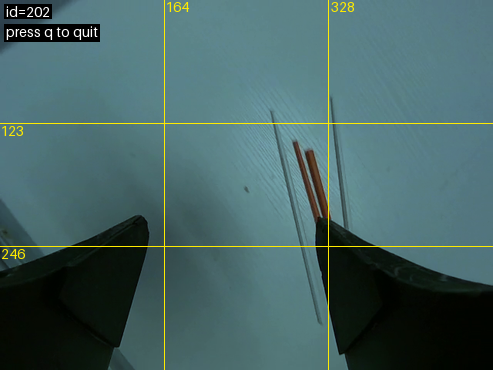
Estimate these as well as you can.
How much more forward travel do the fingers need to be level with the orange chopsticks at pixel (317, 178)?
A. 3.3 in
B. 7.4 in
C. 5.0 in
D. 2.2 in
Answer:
C
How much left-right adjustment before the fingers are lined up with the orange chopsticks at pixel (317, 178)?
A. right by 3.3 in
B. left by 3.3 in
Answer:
A
